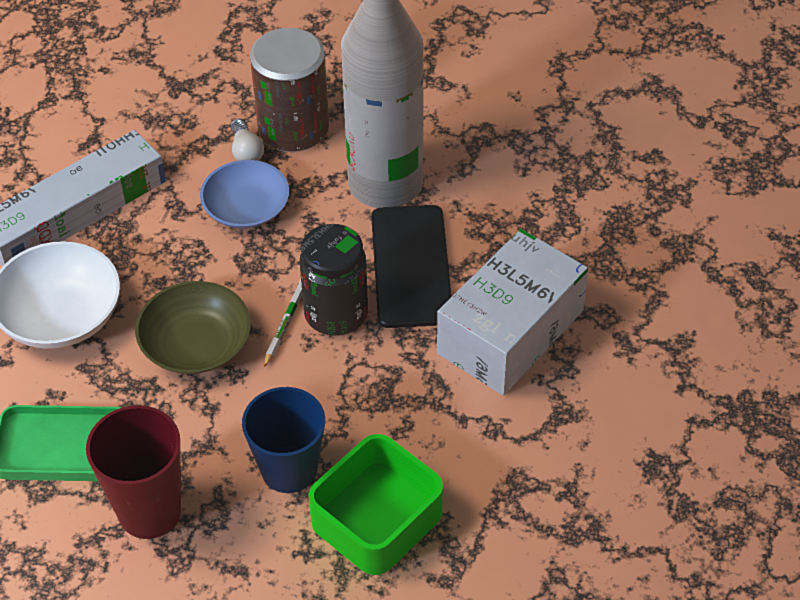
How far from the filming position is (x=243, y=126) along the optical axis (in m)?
1.687

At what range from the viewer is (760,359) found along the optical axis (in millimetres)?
1527

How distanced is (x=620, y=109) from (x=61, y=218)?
0.585 m

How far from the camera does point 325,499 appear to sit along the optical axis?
1423mm

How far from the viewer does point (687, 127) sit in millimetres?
1712

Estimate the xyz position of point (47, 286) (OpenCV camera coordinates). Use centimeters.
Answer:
(-33.7, -1.3, 158.2)

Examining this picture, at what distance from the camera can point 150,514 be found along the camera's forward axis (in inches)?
54.18

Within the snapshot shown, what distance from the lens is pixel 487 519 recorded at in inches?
56.07

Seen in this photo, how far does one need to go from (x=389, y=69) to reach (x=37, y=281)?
1.299ft

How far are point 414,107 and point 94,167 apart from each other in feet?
1.078

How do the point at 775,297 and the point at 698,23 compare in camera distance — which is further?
the point at 698,23

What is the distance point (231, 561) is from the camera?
4.597ft

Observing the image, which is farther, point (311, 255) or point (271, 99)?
point (271, 99)

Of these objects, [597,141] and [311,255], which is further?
[597,141]

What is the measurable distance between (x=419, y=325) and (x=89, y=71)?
0.494 metres

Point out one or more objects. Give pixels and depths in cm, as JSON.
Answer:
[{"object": "tray", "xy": [47, 442], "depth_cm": 147.4}, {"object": "bowl", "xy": [244, 193], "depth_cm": 165.5}]

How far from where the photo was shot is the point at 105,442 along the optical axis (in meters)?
1.378

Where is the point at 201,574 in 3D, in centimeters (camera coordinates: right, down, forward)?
(-16.7, 23.1, 139.4)
